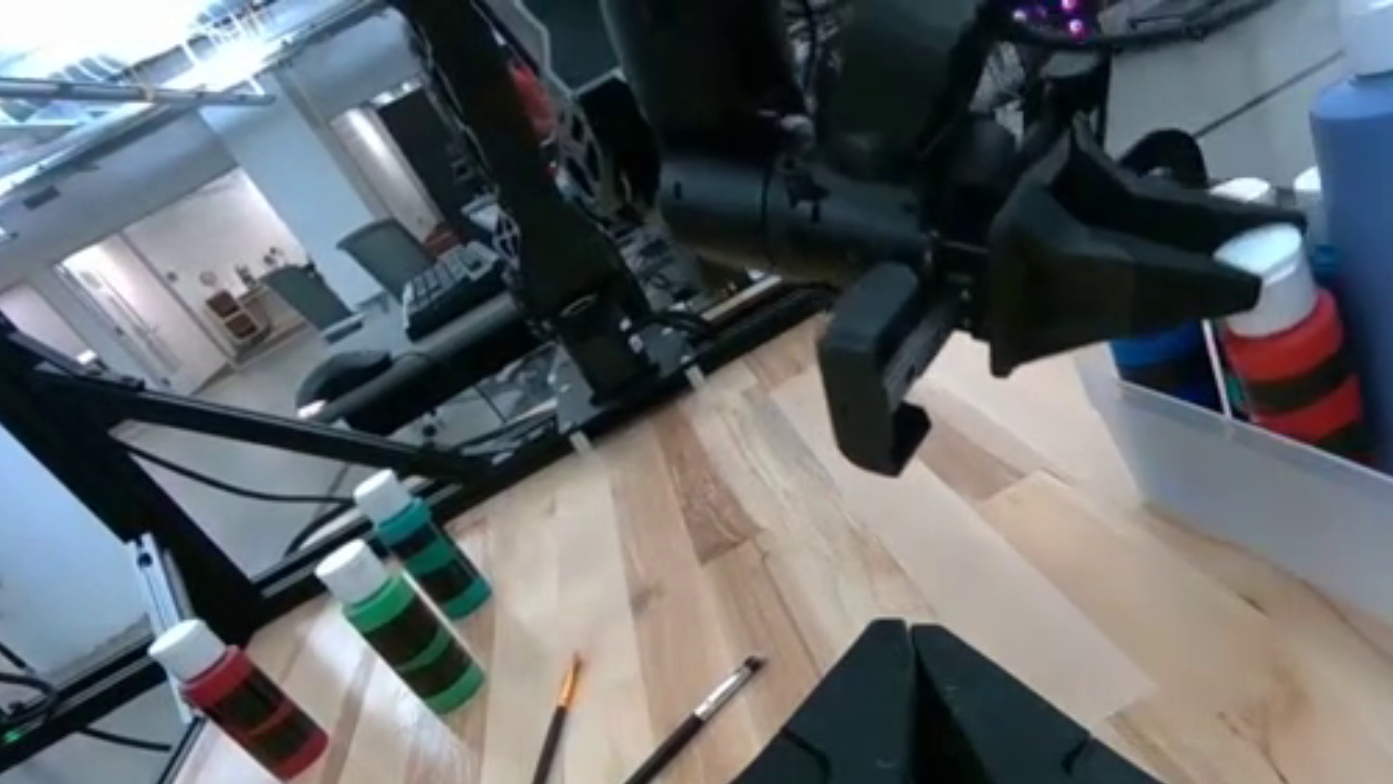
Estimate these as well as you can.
the red bottle located at (229, 690) or the white cap located at (1266, 251) nearer to camera
=> white cap
Compute the real length of the red bottle located at (229, 690). Report lengths in cm. Digits only.
=> 10.1
